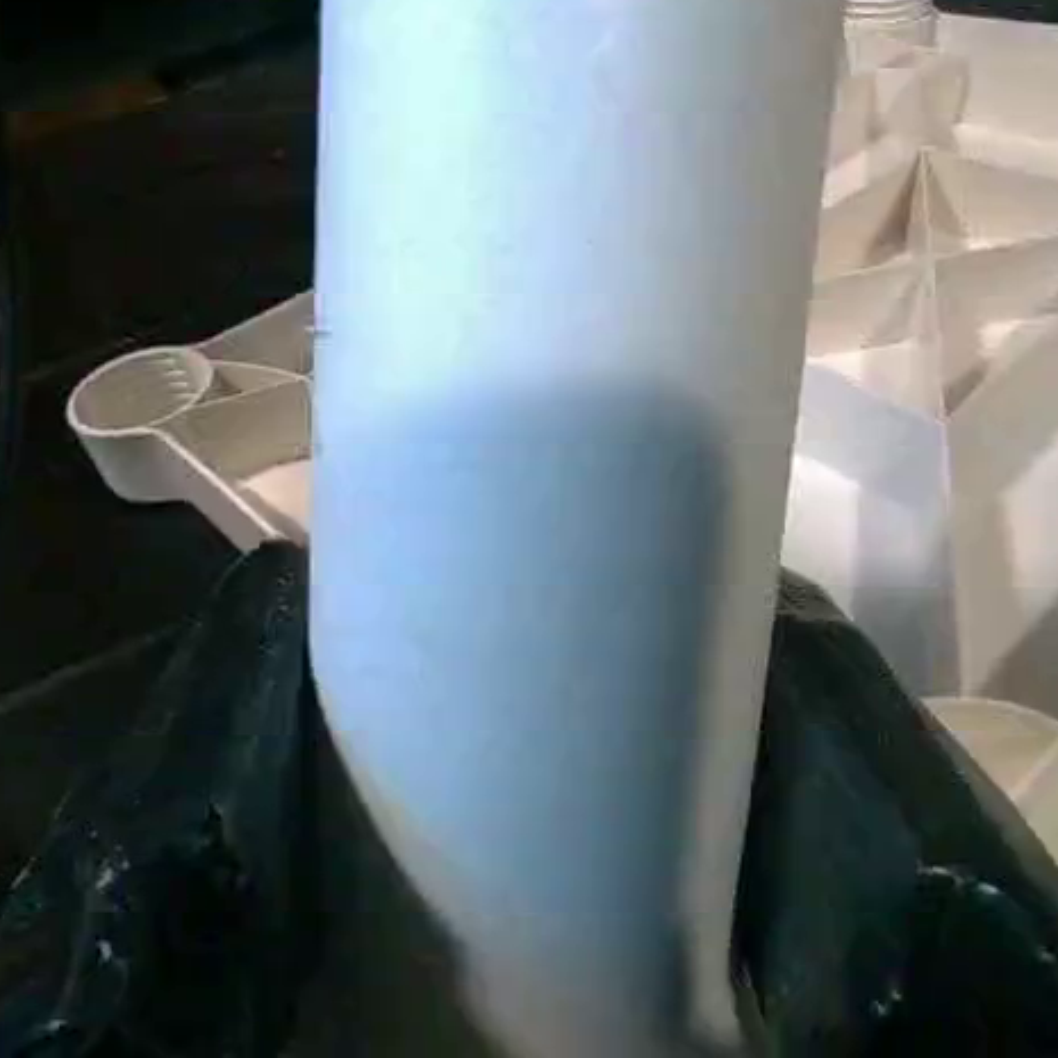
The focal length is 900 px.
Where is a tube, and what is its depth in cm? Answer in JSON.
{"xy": [569, 153], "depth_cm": 6.0}
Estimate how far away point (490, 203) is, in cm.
6.2
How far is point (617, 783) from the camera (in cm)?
7.1
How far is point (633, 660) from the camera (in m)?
0.069
